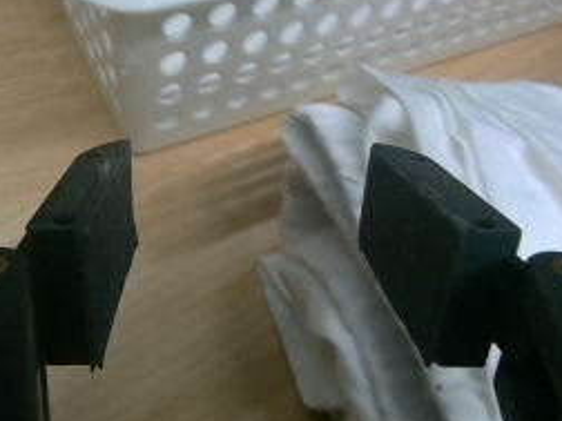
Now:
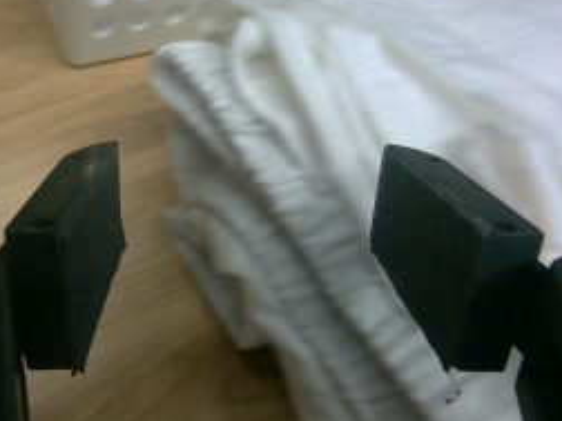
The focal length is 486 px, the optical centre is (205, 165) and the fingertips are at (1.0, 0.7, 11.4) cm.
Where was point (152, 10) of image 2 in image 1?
[216, 99]
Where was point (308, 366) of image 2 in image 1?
out of view
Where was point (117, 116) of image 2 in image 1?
[184, 206]
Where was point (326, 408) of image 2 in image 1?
out of view
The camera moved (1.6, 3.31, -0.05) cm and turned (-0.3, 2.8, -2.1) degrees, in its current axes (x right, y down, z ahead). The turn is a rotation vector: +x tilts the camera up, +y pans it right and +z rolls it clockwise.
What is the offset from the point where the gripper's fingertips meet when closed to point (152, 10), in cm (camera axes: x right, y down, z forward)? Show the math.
Match in image 1: (216, 99)
Lens distortion: small
With the camera's turn undone = (216, 99) rotated by (0.3, -2.8, 2.1) degrees = (195, 96)
Shift in y = 96 - 10 = 86 px
Pixels from centre = 96 - 165 = -69 px
Depth = (focal length * move down - pixels from centre * move ahead) / shift = (486 * 3.31 - (-69) * (-0.05)) / 86 = (1608.66 - 3.45) / 86 = 1605.21 / 86 = 18.7 cm
Right of the camera = (x - centre x) * depth / focal length = (152 - 205) * 18.7 / 486 = -2.0 cm
Down from the camera = (y - centre y) * depth / focal length = (10 - 165) * 18.7 / 486 = -6.0 cm
Offset = (right, down, depth) - fingertips = (-2.0, -6.0, 18.7) - (1.0, 0.7, 11.4) = (-3.0, -6.7, 7.3) cm
Would closing now pinch that exact spot? no
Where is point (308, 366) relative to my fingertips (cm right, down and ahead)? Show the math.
Match in image 1: out of view, so can't triangulate
Depth by eye ~ 11.2 cm
Right of the camera = (x - centre x) * depth / focal length = (308 - 205) * 11.2 / 486 = 2.4 cm
Down from the camera = (y - centre y) * depth / focal length = (366 - 165) * 11.2 / 486 = 4.6 cm
Offset = (right, down, depth) - fingertips = (2.4, 4.6, 11.2) - (1.0, 0.7, 11.4) = (1.4, 3.9, -0.2) cm
Would closing now pinch that exact spot? no
